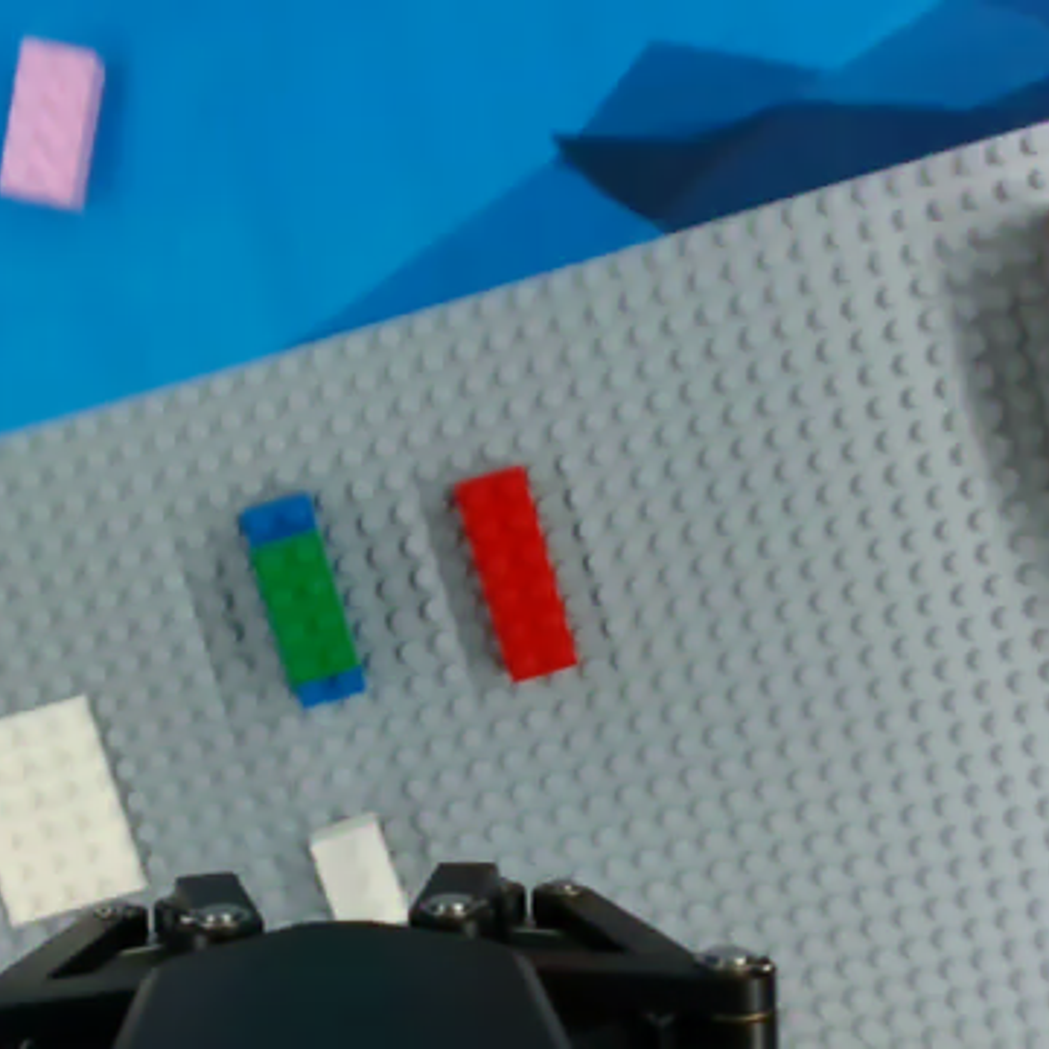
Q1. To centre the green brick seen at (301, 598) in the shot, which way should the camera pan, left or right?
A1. left

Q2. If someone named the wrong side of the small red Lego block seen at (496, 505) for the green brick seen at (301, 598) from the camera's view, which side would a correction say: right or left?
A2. left

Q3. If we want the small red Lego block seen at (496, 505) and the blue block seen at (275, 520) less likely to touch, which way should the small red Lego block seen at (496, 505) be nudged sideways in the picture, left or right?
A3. right

